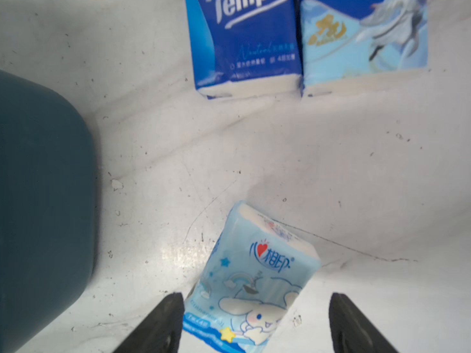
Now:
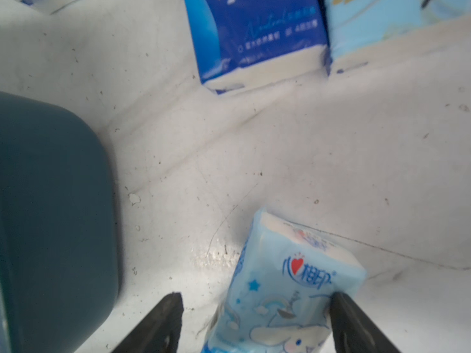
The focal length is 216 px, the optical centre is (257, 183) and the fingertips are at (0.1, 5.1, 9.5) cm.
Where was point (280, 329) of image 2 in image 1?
[244, 301]
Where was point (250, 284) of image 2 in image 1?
[222, 261]
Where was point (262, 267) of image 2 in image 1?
[233, 247]
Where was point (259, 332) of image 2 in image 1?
[226, 302]
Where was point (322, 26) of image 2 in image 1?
[298, 59]
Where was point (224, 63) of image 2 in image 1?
[218, 75]
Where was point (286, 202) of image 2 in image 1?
[259, 198]
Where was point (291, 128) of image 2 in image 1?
[268, 136]
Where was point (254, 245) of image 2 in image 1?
[229, 229]
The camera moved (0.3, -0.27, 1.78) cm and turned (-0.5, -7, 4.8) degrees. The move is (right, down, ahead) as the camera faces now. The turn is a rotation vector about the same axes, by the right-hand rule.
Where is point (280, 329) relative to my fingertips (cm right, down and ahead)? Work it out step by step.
Match in image 1: (244, 301)
Lens distortion: small
Corrected for the turn = (244, 301) rotated by (0.5, 7, -4.8) degrees = (280, 298)
Shift in y = 298 − 329 = -31 px
Pixels from centre = 298 − 183 = 115 px
Depth = (focal length × move down − pixels from centre × move ahead) / shift = (216 × (-0.27) − 115 × 1.78) / (-31) = (-58.32 − 204.7) / (-31) = -263.02 / (-31) = 8.5 cm
Right of the camera ≈ 0.9 cm
Down from the camera ≈ 5.3 cm
Offset = (right, down, depth) − fingertips = (0.9, 5.3, 8.5) − (0.1, 5.1, 9.5) = (0.8, 0.2, -1.0) cm
If I closed now, would that point be between the fingertips? yes
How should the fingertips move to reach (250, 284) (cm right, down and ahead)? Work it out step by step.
Match in image 1: (222, 261)
Lens distortion: small
Corrected for the turn = (222, 261) rotated by (0.5, 7, -4.8) degrees = (255, 260)
Shift in y = 260 − 284 = -24 px
Pixels from centre = 260 − 183 = 77 px
Depth = (focal length × move down − pixels from centre × move ahead) / shift = (216 × (-0.27) − 77 × 1.78) / (-24) = (-58.32 − 137.06) / (-24) = -195.38 / (-24) = 8.1 cm
Right of the camera ≈ -0.3 cm
Down from the camera ≈ 3.6 cm
Offset = (right, down, depth) − fingertips = (-0.3, 3.6, 8.1) − (0.1, 5.1, 9.5) = (-0.4, -1.5, -1.4) cm
If I closed now, would that point be between the fingertips? no
